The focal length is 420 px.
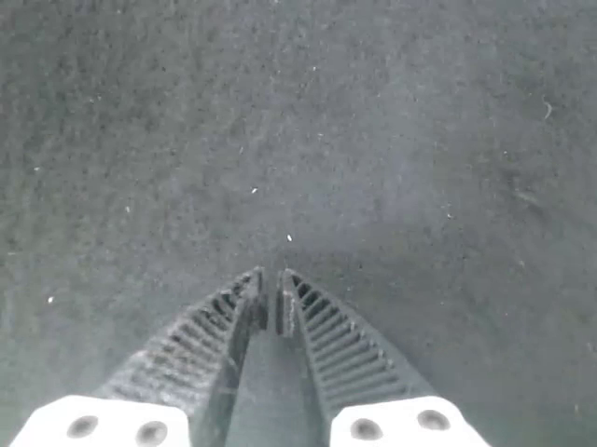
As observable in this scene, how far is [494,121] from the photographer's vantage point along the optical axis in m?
0.15

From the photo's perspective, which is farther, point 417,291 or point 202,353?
point 417,291

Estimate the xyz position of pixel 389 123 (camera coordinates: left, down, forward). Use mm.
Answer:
(-35, -34, 153)

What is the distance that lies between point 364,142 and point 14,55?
5.06 inches

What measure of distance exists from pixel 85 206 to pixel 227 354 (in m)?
0.08

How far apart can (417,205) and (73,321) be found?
122 mm

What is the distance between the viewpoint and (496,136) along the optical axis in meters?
0.15

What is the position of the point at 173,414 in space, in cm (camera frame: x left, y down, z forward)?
(2.1, 3.5, 7.6)

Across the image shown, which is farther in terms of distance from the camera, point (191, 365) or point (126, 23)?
point (126, 23)

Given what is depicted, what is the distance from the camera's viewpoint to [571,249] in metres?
0.15

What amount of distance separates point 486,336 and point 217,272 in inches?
3.79

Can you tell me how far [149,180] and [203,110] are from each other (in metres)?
0.03

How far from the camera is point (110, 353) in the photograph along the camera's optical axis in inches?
5.41

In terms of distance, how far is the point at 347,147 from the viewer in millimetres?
153

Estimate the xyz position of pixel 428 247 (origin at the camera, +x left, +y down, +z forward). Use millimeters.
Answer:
(-48, 10, 149)

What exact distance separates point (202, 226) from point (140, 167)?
0.03 m

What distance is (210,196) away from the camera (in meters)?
0.15

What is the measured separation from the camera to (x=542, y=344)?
0.479ft

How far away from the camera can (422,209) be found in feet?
0.49

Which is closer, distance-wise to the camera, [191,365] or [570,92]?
[191,365]

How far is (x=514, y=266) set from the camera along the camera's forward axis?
0.486 ft
